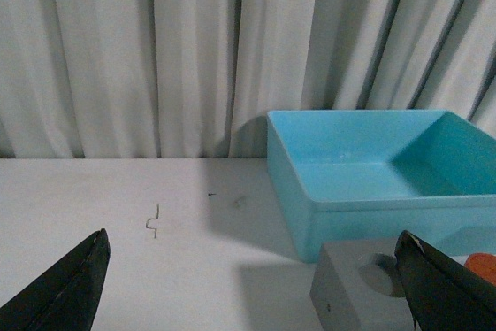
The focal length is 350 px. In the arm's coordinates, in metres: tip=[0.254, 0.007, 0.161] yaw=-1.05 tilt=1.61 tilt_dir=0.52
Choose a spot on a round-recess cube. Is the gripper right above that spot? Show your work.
Round-recess cube: at (355, 314)
Going straight down, the gripper lands: below the image
Gap right in the image ≈ 0.112 m
Gap up in the image ≈ 0.110 m
Image right, in the arm's axes = (cos(yaw), sin(yaw)) = (cos(-1.05), sin(-1.05)) = (0.498, -0.867)
Image up, in the arm's axes = (-sin(yaw), cos(yaw)) = (0.867, 0.498)
Move = gap right · image right + gap up · image up = 0.112 · (0.498, -0.867) + 0.110 · (0.867, 0.498) = (0.151, -0.042) m
Goal = tip + move = (0.254, 0.007) + (0.151, -0.042) = (0.405, -0.035) m
Distance to move = √(0.151² + (-0.042)²) = 0.157 m
Lined up (within 0.02 m)? 0.157 ≥ 0.02, so no
